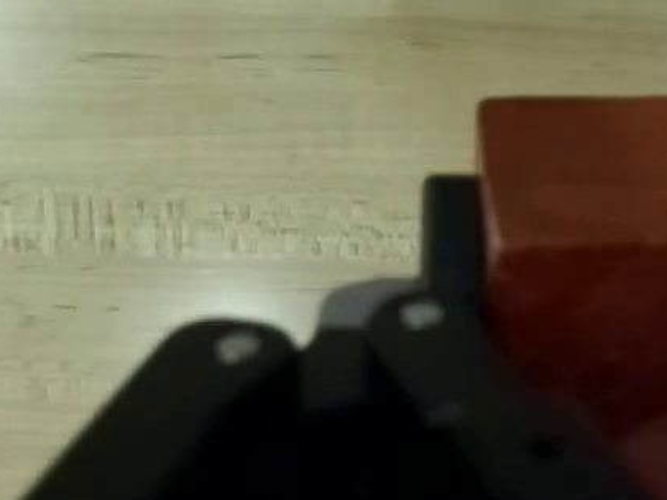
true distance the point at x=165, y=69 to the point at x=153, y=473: 27.6 cm
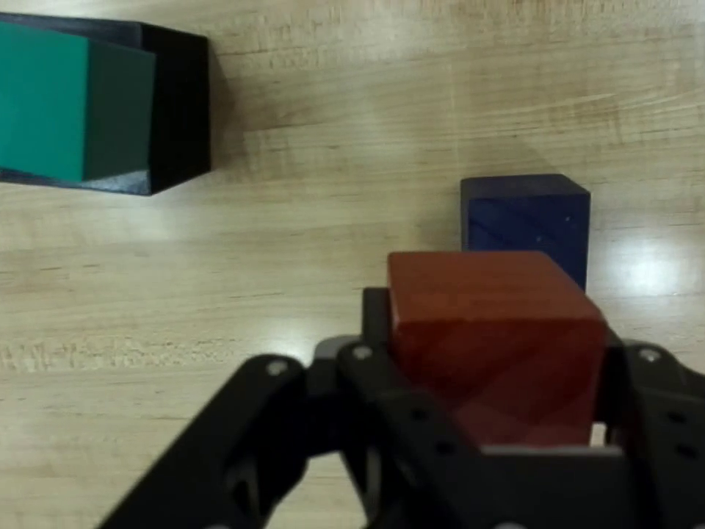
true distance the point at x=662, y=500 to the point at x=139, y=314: 30.1 cm
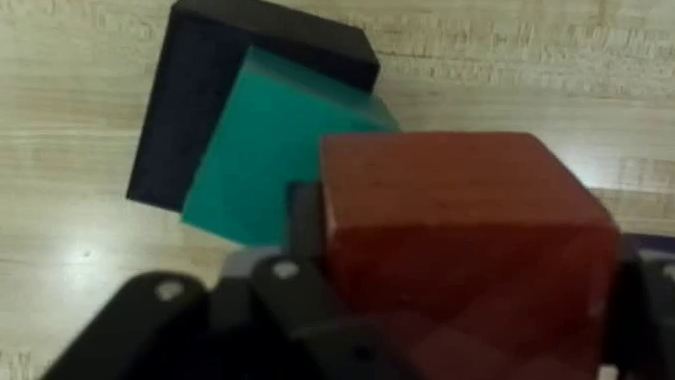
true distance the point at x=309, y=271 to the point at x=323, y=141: 4.6 cm
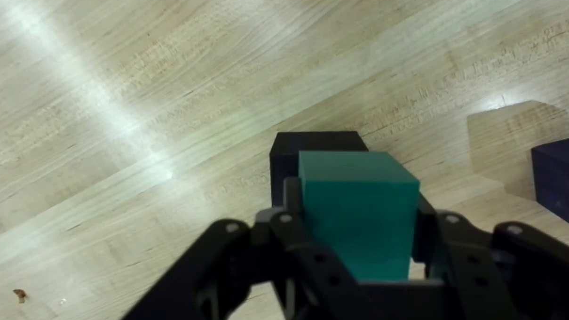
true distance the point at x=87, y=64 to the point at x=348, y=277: 28.9 cm
